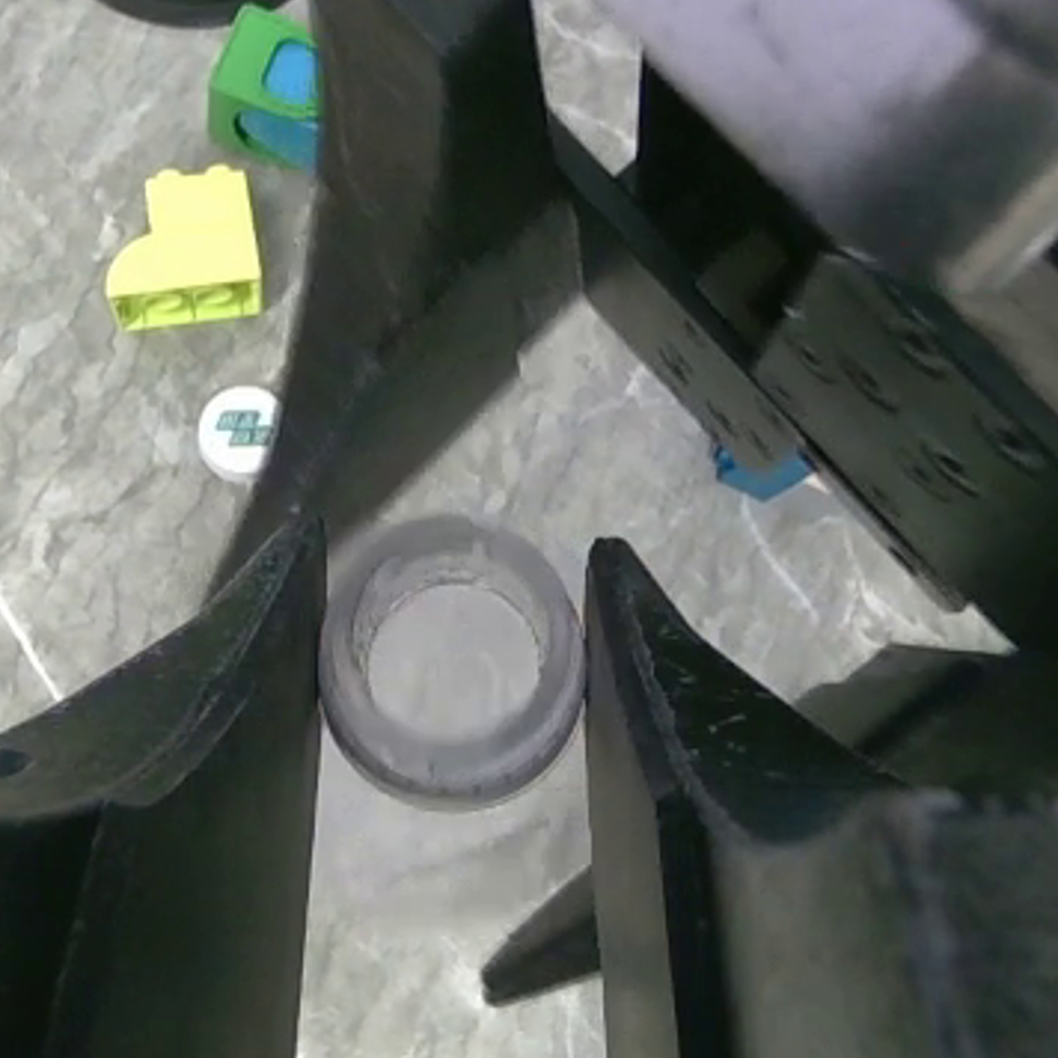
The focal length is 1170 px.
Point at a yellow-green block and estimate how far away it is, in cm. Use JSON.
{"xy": [194, 271], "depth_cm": 36.5}
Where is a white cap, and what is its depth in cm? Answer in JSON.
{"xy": [239, 420], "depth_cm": 37.4}
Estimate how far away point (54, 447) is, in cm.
37.2
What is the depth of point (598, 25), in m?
0.457
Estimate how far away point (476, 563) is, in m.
0.129
